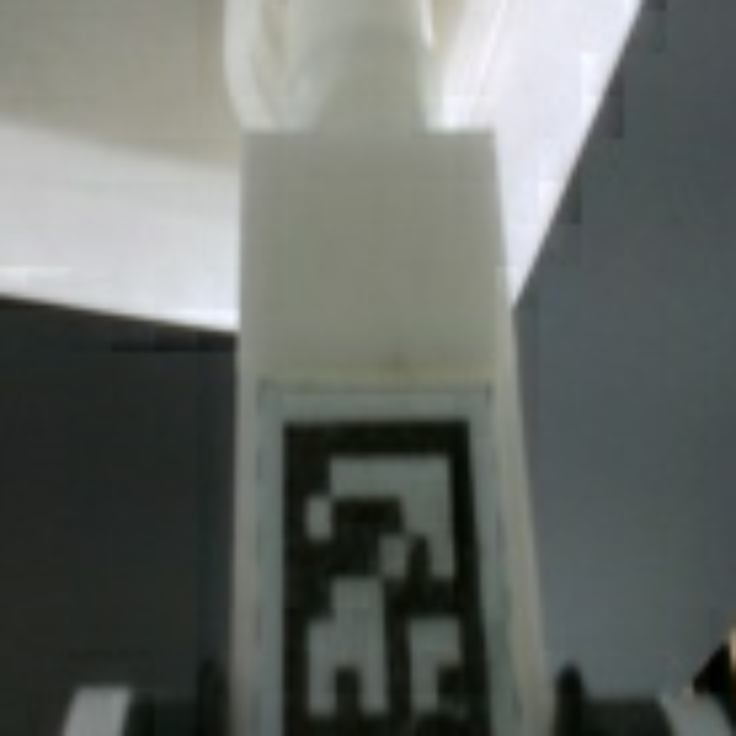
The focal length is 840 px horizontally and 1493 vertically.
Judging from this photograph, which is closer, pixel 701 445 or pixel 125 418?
pixel 125 418

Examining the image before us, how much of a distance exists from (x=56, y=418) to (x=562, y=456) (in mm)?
147

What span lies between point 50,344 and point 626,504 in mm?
178

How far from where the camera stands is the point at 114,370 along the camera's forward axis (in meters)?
0.220

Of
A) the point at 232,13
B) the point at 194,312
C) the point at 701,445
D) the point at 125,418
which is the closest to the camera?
the point at 232,13

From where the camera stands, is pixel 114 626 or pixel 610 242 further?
pixel 114 626

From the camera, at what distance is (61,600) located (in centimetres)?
28.2

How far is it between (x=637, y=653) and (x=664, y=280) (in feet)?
0.472

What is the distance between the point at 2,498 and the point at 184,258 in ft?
0.407

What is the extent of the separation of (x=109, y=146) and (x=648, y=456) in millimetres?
180

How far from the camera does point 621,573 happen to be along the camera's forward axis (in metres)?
0.300

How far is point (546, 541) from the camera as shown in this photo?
0.284m

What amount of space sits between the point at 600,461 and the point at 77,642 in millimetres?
182

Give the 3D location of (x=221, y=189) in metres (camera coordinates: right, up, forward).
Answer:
(-0.026, 0.018, 0.146)

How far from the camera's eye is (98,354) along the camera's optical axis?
21.6 centimetres

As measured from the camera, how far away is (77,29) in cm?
14.6

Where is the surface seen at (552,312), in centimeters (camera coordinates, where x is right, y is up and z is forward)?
(4.8, 0.8, 22.1)

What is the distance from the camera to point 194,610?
0.293 m

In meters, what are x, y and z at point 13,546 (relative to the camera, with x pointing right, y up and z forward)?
(-0.111, -0.032, 0.262)

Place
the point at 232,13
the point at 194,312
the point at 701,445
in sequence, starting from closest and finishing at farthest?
1. the point at 232,13
2. the point at 194,312
3. the point at 701,445

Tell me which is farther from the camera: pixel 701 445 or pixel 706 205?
pixel 701 445

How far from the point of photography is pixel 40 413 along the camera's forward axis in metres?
0.227

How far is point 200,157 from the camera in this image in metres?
0.143
